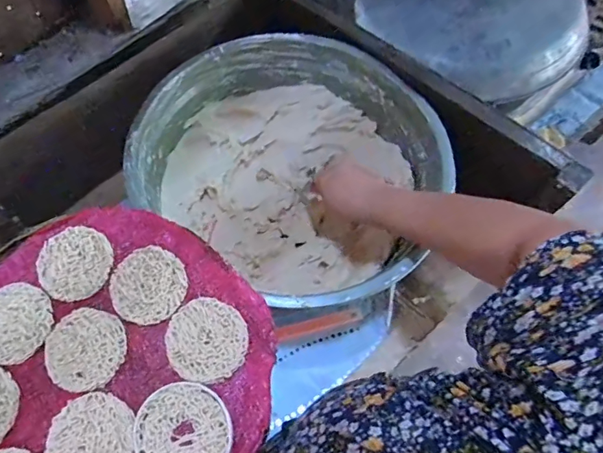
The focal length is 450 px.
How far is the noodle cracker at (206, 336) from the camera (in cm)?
43.5
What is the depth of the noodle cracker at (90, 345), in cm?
44.1
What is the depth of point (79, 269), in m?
0.473
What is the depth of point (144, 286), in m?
0.460
